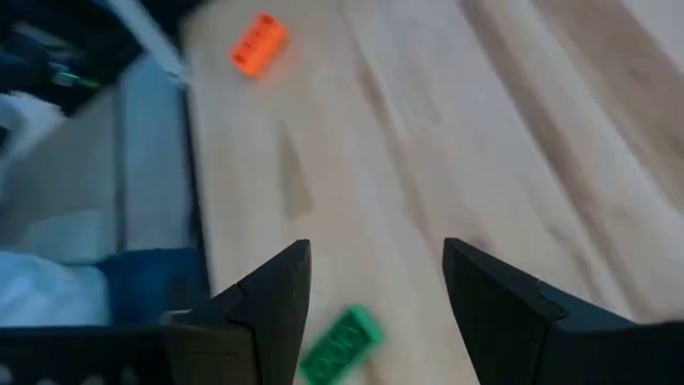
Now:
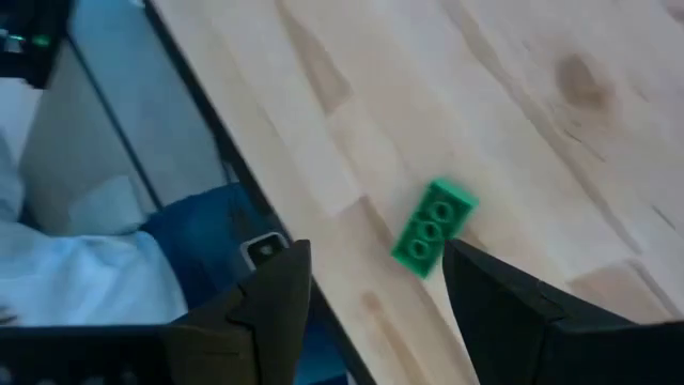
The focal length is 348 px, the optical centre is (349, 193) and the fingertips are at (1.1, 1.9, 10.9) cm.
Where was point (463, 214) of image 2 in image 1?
[368, 345]
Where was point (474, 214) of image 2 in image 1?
[377, 348]
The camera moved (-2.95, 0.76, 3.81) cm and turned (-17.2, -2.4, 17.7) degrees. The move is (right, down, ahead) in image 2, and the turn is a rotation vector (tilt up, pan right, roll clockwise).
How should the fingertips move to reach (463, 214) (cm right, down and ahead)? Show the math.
Match in image 1: (368, 345)
Lens distortion: small
Without the rotation = (368, 345) rotated by (17.2, 2.4, -17.7) degrees = (407, 220)
Shift in x = 407 - 463 = -56 px
Pixels from centre = 407 - 349 = 58 px
Depth = (focal length × move right - pixels from centre × move ahead) / shift = (348 × (-2.95) - 58 × 3.81) / (-56) = (-1026.6 - 220.98) / (-56) = -1247.58 / (-56) = 22.3 cm
Right of the camera = (x - centre x) × depth / focal length = (463 - 349) × 22.3 / 348 = 7.3 cm
Down from the camera = (y - centre y) × depth / focal length = (214 - 193) × 22.3 / 348 = 1.3 cm
From the fingertips = (right, down, depth) - fingertips = (7.3, 1.3, 22.3) - (1.1, 1.9, 10.9) = (6.2, -0.6, 11.4) cm
Would the fingertips close on that exact spot? no
